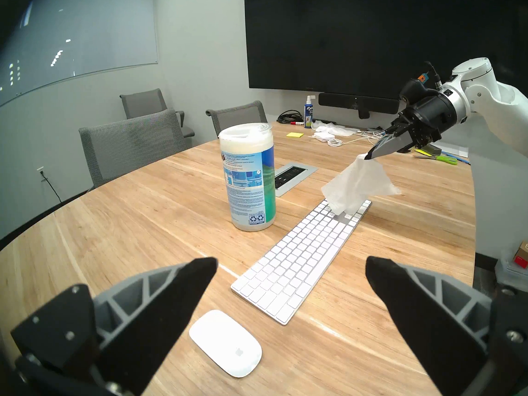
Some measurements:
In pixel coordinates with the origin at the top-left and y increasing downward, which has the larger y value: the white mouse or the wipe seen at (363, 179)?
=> the white mouse
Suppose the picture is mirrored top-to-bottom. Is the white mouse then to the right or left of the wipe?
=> left
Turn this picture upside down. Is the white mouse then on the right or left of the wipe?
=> right
